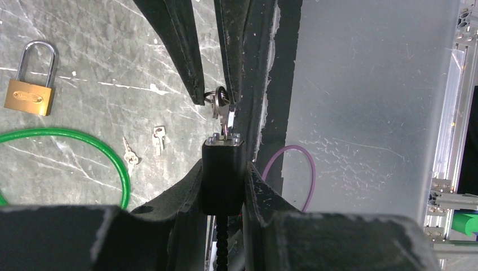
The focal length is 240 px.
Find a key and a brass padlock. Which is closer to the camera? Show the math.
Key: pixel (158, 131), depth ≈ 43.1 cm
Brass padlock: pixel (29, 99), depth ≈ 37.4 cm
Comparison: 37.4 < 43.1
Closer: brass padlock
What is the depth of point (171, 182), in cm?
44.3
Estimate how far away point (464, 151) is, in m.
0.603
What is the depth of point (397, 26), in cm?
52.2
